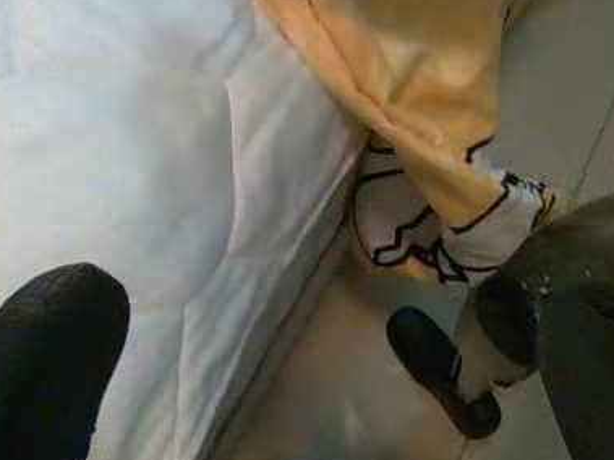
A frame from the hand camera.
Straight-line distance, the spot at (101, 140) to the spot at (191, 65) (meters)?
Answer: 0.062
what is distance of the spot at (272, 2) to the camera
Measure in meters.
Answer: 0.329
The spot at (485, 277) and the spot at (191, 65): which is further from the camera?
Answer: spot at (485, 277)
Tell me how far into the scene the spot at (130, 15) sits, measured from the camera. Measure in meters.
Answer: 0.309
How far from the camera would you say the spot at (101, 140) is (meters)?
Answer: 0.287
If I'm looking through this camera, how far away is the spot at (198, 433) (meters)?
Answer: 0.311
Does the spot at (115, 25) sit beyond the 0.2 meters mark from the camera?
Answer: yes
